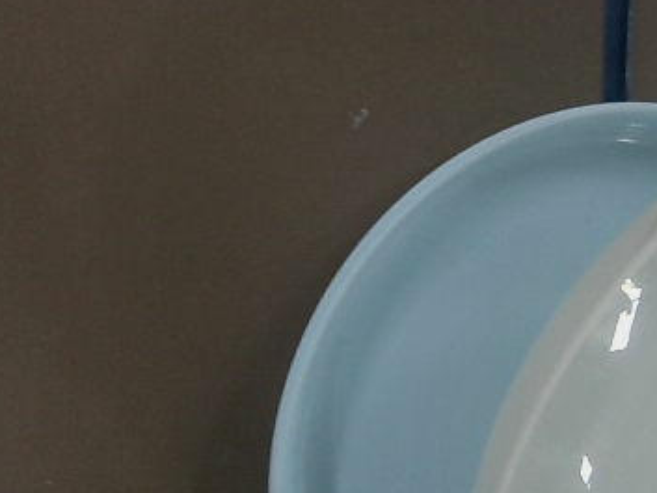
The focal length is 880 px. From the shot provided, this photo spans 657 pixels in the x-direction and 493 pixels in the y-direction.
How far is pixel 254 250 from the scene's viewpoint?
21.4 cm

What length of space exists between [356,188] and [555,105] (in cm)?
5.8

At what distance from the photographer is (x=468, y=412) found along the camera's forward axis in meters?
0.220

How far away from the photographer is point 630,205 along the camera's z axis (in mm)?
218

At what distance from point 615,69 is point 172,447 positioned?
0.485 feet

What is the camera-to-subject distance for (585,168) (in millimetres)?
213

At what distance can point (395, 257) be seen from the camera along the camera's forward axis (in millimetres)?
207

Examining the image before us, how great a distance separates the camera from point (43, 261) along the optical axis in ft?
0.672

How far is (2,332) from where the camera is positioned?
20.6 centimetres

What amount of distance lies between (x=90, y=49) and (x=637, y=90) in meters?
0.139

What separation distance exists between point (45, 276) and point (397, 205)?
0.082 m

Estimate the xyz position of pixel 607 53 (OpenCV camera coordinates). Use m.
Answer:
(0.074, -0.051, 0.224)

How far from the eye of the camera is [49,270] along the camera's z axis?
205 mm

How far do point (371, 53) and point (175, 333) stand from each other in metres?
0.082

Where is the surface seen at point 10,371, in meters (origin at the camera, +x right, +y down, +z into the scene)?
(-0.071, 0.028, 0.207)

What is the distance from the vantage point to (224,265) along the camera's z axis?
21.3cm

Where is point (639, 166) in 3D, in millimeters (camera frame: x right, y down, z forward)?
(78, -20, 215)

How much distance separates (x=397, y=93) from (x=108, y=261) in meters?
0.079
